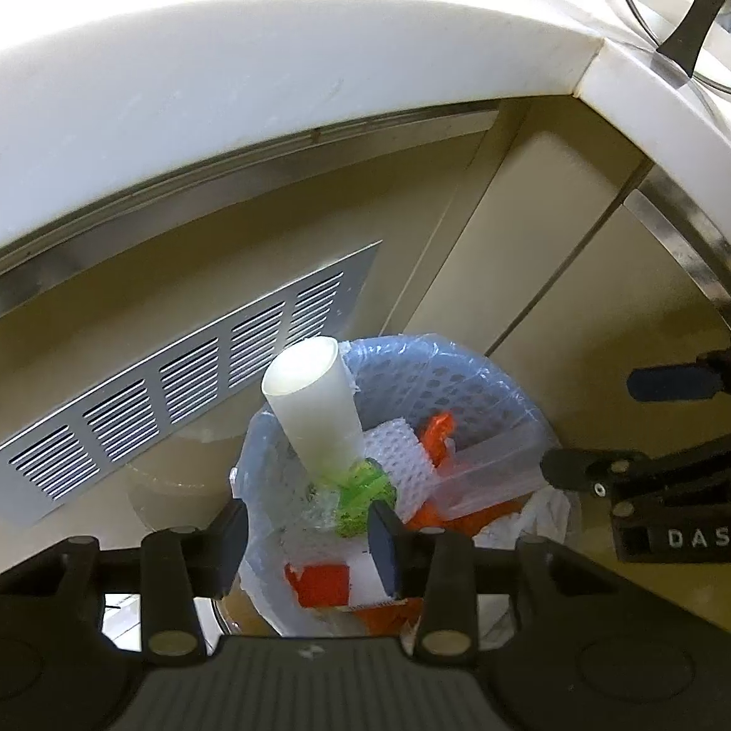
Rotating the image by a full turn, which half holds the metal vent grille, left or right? left
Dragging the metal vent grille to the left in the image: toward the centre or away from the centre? away from the centre
